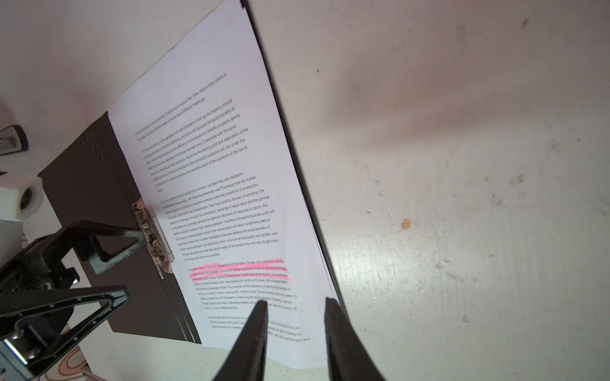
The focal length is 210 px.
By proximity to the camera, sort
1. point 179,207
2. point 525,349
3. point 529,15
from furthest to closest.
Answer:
1. point 179,207
2. point 525,349
3. point 529,15

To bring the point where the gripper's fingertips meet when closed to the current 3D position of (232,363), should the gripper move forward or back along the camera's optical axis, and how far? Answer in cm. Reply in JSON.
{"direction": "back", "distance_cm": 3.3}

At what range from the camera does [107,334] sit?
447mm

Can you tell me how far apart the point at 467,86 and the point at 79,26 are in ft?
1.258

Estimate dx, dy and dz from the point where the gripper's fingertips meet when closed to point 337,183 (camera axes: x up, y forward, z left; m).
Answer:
(0.055, 0.072, -0.035)

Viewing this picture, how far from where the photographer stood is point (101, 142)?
281 mm

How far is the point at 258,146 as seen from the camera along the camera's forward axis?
0.612ft

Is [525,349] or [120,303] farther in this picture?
[120,303]

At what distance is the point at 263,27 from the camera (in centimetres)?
15.9

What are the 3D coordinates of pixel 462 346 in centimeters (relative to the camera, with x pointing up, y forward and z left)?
(-10.9, 15.9, -12.6)

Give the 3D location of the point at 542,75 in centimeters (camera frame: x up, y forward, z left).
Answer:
(5.5, 10.9, -12.8)

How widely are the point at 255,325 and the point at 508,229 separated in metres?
0.157

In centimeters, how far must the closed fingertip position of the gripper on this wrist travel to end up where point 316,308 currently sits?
12.6

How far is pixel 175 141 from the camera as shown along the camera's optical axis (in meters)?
0.225

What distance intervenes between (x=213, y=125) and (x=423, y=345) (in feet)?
0.827

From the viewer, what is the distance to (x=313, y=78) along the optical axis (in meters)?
0.154

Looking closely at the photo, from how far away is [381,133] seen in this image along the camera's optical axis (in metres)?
0.146

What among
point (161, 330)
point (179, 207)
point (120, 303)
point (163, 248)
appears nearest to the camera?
point (120, 303)

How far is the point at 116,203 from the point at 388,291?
0.359m

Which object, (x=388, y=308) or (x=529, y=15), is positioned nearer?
(x=529, y=15)

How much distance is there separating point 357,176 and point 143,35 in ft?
0.788

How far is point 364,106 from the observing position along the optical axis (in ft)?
0.478

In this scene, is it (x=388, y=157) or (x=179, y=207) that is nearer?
(x=388, y=157)

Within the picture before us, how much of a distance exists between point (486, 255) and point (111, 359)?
0.713 metres

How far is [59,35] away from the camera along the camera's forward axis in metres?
0.261

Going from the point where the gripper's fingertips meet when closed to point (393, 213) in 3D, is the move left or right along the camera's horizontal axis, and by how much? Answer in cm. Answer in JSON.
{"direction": "right", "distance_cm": 7.3}

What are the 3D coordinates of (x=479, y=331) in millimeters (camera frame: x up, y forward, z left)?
(-95, 152, -132)
